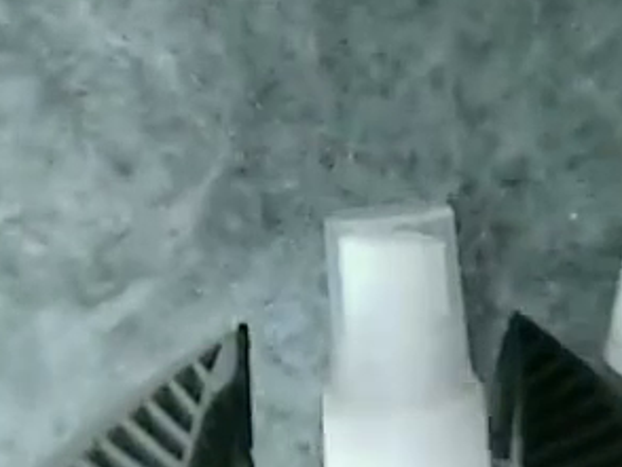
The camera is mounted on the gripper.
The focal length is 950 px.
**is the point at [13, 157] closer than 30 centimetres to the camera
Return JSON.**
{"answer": true}

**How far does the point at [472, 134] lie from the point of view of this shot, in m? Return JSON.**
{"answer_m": 0.157}

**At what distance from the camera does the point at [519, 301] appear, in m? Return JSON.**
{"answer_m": 0.162}

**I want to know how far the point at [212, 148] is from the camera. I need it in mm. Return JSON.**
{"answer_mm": 161}

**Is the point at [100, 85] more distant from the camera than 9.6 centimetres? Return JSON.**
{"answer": true}

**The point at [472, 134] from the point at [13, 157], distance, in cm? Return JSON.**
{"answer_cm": 7.7}

